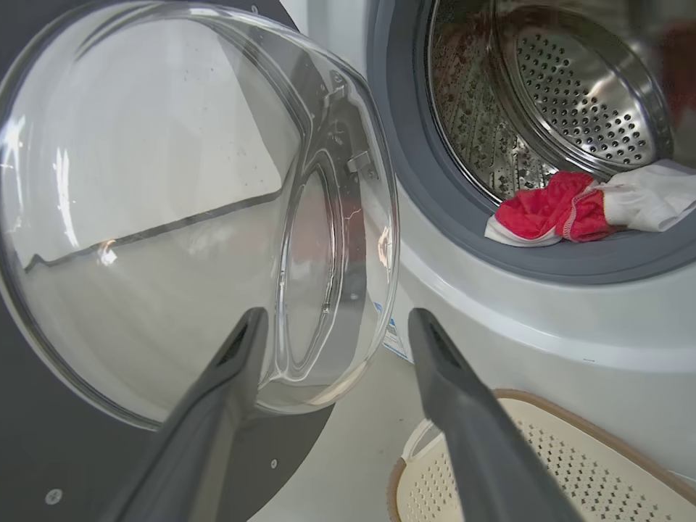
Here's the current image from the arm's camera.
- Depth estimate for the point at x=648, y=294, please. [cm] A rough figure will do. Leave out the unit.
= 29
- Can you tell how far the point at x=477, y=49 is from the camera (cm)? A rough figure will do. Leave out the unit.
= 53
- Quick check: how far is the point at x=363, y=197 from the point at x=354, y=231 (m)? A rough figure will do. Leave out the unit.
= 0.03
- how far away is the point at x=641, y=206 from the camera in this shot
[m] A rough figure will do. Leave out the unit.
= 0.31
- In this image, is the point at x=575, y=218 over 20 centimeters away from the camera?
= yes
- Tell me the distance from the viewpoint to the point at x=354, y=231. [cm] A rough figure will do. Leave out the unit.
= 26
